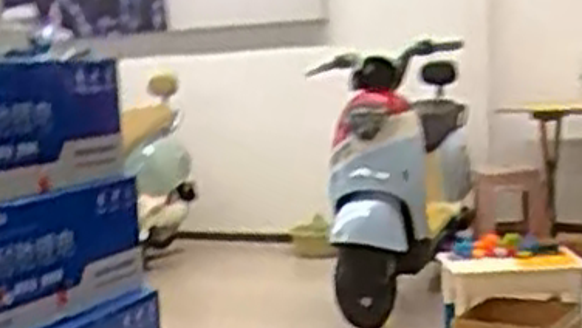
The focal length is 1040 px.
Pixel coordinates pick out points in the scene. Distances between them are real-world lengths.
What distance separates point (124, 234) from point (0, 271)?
0.307m

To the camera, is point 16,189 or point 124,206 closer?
point 16,189

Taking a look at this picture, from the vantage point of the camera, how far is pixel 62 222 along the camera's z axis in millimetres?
1609

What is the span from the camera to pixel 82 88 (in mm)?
1639

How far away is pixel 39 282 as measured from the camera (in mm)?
1542

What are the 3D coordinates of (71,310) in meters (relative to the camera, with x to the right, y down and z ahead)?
(-0.340, 0.227, 1.581)

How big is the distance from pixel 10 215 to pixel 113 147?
0.820 feet

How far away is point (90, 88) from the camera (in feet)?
5.403

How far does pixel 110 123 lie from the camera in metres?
1.683

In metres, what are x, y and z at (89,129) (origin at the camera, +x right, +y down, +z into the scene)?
(-0.322, -0.056, 1.641)

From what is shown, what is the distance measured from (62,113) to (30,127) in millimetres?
79

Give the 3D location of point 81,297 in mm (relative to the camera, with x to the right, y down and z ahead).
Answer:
(-329, 210, 1602)

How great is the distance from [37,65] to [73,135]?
0.123 metres

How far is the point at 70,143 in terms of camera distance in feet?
5.285

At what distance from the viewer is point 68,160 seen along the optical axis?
5.213ft

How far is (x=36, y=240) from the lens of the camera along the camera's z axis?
1540 millimetres

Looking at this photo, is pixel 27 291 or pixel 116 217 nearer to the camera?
pixel 27 291

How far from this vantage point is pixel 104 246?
167.1cm

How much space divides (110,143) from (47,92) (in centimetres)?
15.9

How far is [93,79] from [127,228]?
0.267m
